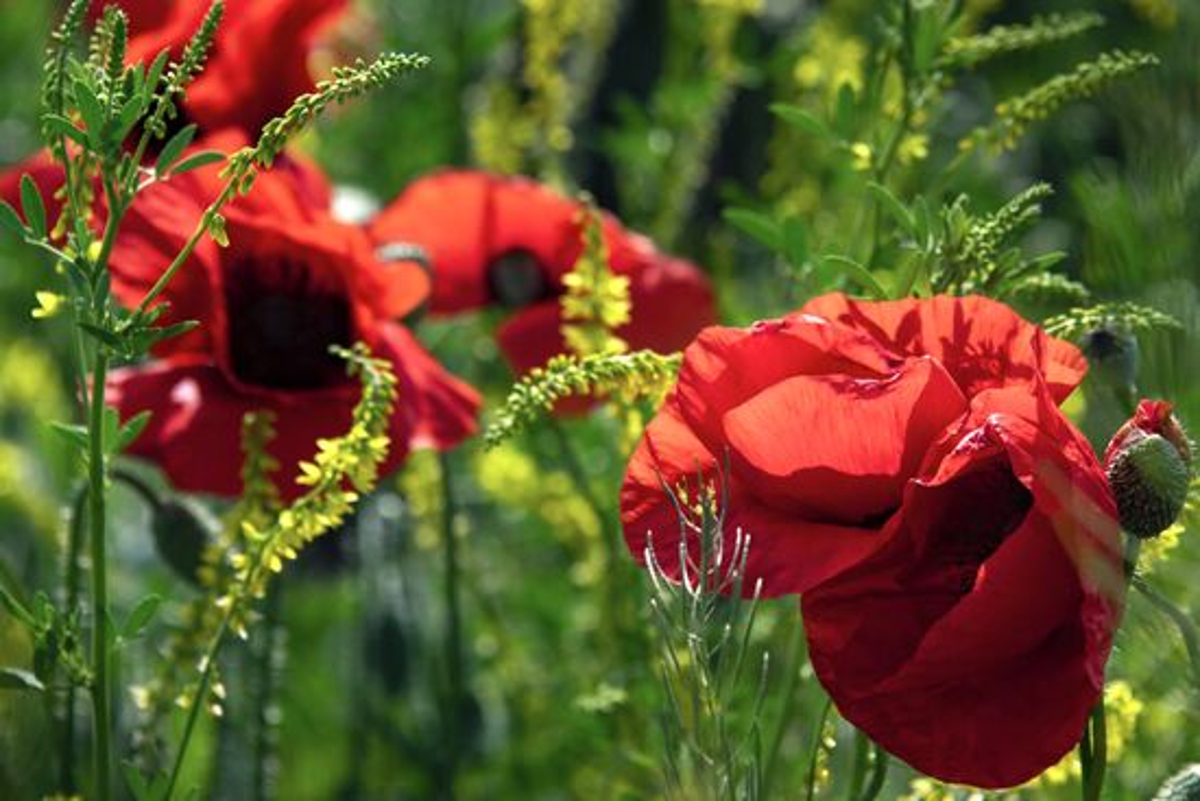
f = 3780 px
I want to know how far the poppy petal seen at column 965, row 339 is from the camera.
684mm
